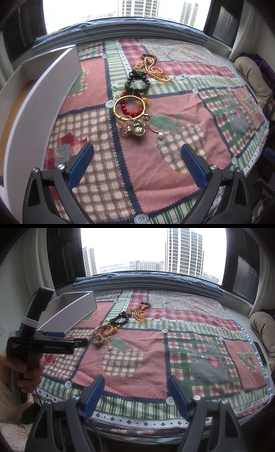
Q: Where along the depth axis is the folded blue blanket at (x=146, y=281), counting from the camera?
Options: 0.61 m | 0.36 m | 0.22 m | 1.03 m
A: 0.61 m
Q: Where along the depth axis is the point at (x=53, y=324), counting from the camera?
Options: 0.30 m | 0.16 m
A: 0.30 m
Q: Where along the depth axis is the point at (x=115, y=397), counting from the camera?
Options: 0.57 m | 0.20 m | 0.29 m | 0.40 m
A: 0.20 m
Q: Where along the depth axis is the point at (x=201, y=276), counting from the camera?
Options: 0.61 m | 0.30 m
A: 0.61 m
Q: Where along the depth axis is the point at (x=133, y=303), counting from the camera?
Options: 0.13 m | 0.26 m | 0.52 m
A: 0.52 m
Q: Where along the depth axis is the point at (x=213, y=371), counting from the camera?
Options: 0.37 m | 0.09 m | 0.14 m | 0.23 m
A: 0.23 m
